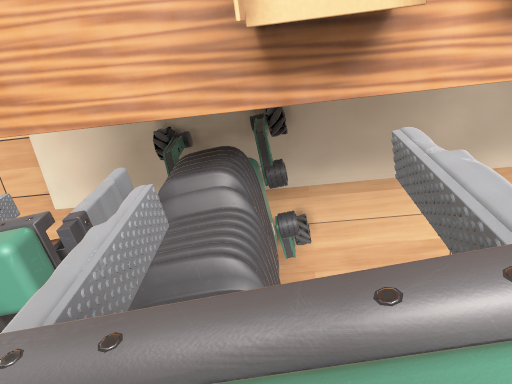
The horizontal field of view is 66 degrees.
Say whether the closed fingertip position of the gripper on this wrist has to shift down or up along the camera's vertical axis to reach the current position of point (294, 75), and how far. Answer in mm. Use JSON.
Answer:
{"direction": "up", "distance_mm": 184}

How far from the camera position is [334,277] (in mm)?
74

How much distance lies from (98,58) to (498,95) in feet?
4.39

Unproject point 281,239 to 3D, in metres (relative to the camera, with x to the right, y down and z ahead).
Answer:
(0.088, 0.164, 1.361)

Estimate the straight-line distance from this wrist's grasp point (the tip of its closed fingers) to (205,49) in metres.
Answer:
0.50

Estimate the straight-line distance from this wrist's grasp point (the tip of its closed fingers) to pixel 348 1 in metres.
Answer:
0.37

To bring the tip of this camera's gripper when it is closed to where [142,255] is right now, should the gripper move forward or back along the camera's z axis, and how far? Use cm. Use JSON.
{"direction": "back", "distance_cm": 2.4}

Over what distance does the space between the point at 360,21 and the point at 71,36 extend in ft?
1.49

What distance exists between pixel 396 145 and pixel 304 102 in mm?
505

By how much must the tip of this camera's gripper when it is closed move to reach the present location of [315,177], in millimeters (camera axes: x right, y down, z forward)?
(223, -51, 1352)

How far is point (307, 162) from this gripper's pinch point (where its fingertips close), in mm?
1347

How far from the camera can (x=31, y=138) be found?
1522mm

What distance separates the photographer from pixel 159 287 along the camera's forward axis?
0.77 m

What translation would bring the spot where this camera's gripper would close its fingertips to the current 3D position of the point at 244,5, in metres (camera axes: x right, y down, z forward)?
(-0.022, -0.219, 0.290)

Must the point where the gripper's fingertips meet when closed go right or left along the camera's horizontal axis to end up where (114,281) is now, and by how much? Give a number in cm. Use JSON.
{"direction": "left", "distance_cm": 5.7}

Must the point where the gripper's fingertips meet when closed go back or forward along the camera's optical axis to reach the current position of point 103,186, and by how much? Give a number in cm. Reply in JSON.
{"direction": "forward", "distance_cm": 13.9}

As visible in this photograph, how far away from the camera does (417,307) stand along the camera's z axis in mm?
62

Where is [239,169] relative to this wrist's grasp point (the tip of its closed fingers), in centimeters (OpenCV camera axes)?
(-5.1, -5.3, 84.1)

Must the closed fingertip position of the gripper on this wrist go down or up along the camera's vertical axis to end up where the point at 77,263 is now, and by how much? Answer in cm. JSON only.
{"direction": "down", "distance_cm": 2.8}

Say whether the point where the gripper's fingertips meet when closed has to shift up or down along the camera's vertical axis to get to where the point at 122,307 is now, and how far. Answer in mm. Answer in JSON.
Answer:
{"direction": "down", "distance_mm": 45}
